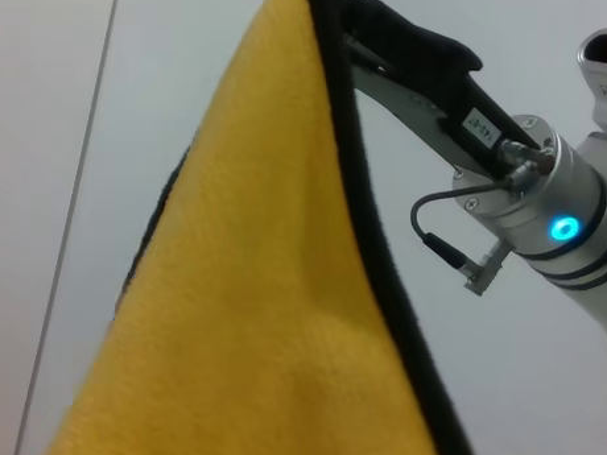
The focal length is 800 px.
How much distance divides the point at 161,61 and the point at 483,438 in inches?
18.94

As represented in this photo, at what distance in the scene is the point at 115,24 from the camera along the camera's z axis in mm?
698

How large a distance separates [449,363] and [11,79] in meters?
0.506

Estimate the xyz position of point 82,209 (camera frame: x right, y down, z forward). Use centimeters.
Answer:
(-18.1, -1.5, 65.2)

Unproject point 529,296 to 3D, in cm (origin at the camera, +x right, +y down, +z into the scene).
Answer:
(23.0, 7.0, 83.3)

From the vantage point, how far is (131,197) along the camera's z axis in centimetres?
70.0

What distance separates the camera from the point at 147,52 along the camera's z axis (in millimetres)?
730

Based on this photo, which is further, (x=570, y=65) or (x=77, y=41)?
(x=570, y=65)

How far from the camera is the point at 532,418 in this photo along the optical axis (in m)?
0.799

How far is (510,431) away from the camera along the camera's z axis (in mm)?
802

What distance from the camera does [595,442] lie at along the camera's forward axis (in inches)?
30.58

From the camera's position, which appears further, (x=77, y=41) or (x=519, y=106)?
(x=519, y=106)

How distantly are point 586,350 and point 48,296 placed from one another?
51.2cm

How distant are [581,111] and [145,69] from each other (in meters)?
0.468

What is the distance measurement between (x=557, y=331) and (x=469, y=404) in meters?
0.114

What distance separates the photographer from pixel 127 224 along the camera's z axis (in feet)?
2.273

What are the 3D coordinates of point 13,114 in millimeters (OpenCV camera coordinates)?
(-216, -85, 594)

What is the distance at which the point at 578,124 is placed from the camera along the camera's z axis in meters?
0.877

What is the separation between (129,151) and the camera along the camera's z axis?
70.2 centimetres

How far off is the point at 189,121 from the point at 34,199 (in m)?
0.201
